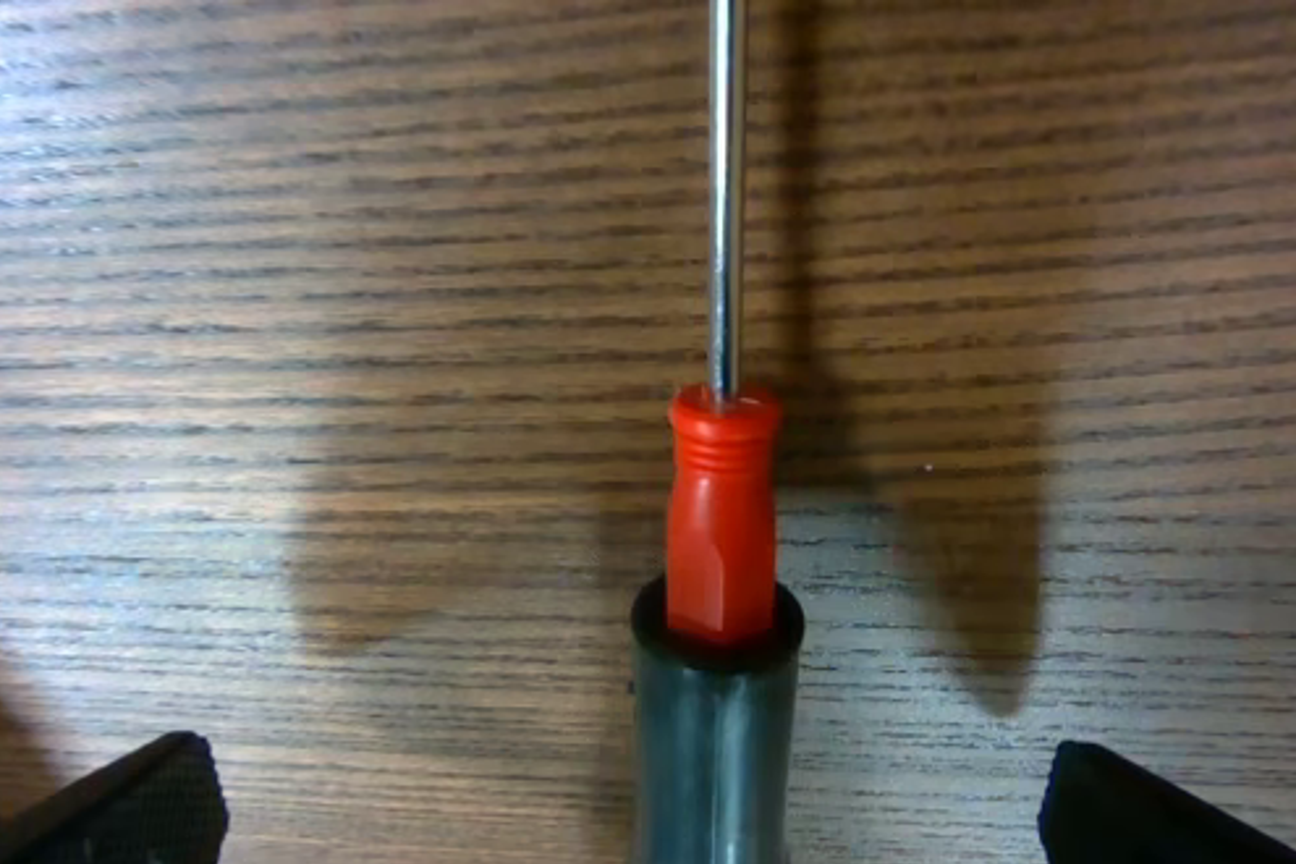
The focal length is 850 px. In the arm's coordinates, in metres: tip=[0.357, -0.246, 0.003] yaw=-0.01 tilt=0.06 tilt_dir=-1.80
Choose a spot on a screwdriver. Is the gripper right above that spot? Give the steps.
Screwdriver: at (713, 613)
Going straight down, the gripper lands at: (631, 779)
Gap right in the picture ≈ 0.008 m
Gap up in the picture ≈ 0.025 m
Picture right, in the arm's axes = (cos(yaw), sin(yaw)) = (cos(-0.01), sin(-0.01)) = (1.000, -0.010)
Picture up, in the arm's axes = (-sin(yaw), cos(yaw)) = (0.010, 1.000)
Move = gap right × picture right + gap up × picture up = 0.008 × (1.000, -0.010) + 0.025 × (0.010, 1.000) = (0.008, 0.025) m
Goal = tip + move = (0.357, -0.246) + (0.008, 0.025) = (0.365, -0.221) m
Distance to move = √(0.008² + 0.025²) = 0.026 m
Lined up (within 0.02 m)? 0.026 ≥ 0.02, so no
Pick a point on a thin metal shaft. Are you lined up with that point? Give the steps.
Thin metal shaft: at (737, 197)
Going straight down, the gripper lands at: (631, 779)
Gap right in the picture ≈ 0.008 m
Gap up in the picture ≈ 0.061 m
Picture right, in the arm's axes = (cos(yaw), sin(yaw)) = (cos(-0.01), sin(-0.01)) = (1.000, -0.010)
Picture up, in the arm's axes = (-sin(yaw), cos(yaw)) = (0.010, 1.000)
Move = gap right × picture right + gap up × picture up = 0.008 × (1.000, -0.010) + 0.061 × (0.010, 1.000) = (0.009, 0.061) m
Goal = tip + move = (0.357, -0.246) + (0.009, 0.061) = (0.366, -0.185) m
Distance to move = √(0.009² + 0.061²) = 0.062 m
Lined up (within 0.02 m)? 0.062 ≥ 0.02, so no
